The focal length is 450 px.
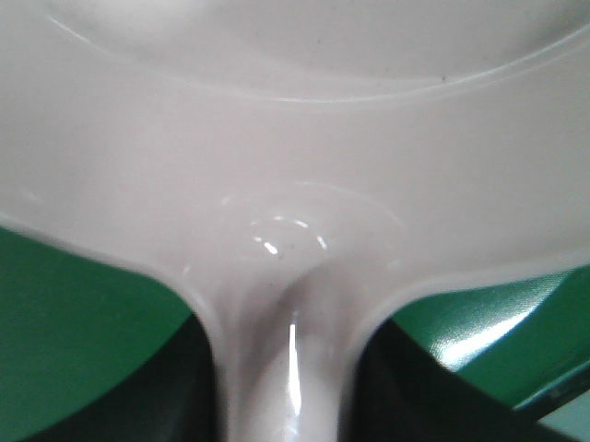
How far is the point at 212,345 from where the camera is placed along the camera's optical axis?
0.089m

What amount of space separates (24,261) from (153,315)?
60 mm

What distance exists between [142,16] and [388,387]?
3.91 inches

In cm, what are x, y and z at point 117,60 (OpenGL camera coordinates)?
(-4.3, 3.6, -11.7)

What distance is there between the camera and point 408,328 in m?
0.187

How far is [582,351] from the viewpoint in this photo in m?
0.200

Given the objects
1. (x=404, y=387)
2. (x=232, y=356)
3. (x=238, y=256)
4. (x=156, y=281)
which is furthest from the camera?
(x=156, y=281)

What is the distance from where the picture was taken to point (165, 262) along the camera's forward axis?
151 millimetres

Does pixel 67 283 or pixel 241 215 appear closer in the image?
pixel 241 215

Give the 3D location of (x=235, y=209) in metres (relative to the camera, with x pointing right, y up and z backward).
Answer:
(-0.012, -0.002, -0.118)

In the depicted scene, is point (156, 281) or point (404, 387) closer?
point (404, 387)

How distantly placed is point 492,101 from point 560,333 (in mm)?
132

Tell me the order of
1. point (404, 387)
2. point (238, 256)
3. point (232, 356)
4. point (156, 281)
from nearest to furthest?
point (404, 387) → point (232, 356) → point (238, 256) → point (156, 281)

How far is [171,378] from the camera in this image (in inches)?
2.92

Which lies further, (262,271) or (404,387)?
(262,271)

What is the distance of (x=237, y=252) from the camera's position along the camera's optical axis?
0.374 ft

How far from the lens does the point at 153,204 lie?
0.116 m

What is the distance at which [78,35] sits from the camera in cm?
11.5

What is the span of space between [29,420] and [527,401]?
11.25 inches

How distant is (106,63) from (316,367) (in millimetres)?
90

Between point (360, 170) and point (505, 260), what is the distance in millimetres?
60

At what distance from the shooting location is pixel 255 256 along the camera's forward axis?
0.113 m

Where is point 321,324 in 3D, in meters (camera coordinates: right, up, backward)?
(0.008, -0.027, -0.099)
